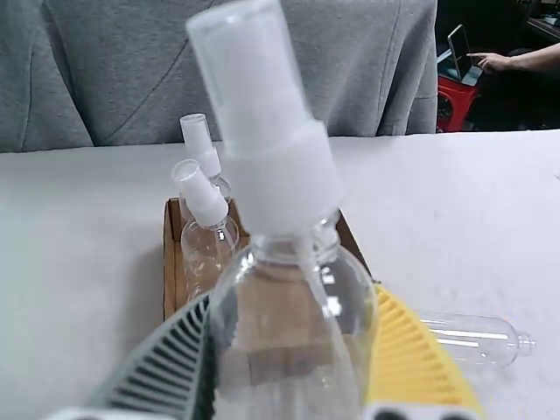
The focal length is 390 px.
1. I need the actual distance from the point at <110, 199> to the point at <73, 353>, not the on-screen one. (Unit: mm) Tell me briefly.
Going straight from the point at <110, 199> to the point at <73, 353> covers 182 mm.
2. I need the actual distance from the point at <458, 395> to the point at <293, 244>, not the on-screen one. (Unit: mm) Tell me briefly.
Going straight from the point at <458, 395> to the point at <293, 244> covers 44 mm.
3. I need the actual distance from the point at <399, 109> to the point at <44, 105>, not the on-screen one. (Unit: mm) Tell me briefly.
Going straight from the point at <399, 109> to the point at <44, 105> covers 473 mm.
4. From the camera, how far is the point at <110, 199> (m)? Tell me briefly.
From where the picture was taken, the point at <110, 199> is about 0.430 m away.
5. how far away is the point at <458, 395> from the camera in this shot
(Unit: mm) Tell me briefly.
The point at <458, 395> lies at roughly 77 mm from the camera.
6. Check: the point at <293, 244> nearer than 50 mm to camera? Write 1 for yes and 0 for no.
0
